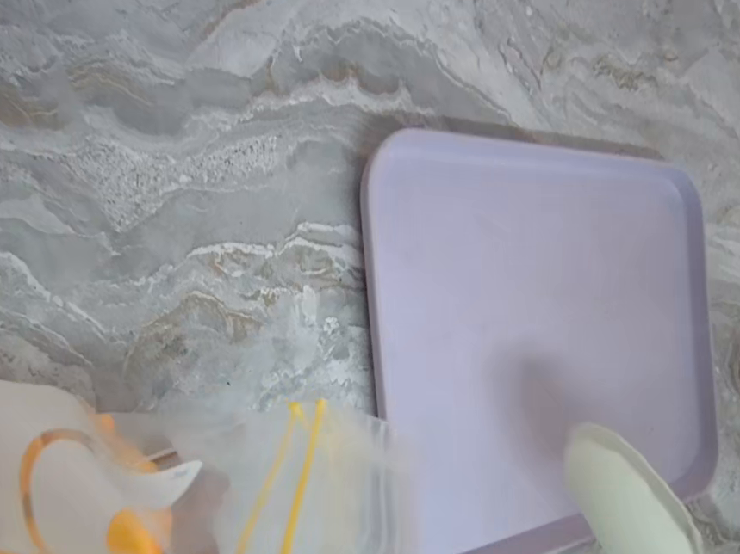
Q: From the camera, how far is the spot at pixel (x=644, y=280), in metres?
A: Its depth is about 0.44 metres.
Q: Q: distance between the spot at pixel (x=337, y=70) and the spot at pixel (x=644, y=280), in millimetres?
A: Roughly 265 millimetres in a straight line.
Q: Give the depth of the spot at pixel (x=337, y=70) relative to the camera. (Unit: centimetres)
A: Its depth is about 30 centimetres.
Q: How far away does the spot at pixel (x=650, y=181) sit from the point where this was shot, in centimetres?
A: I'd say 46 centimetres.
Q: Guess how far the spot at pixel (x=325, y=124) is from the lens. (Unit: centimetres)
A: 29 centimetres, roughly.
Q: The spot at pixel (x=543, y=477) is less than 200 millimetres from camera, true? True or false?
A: False
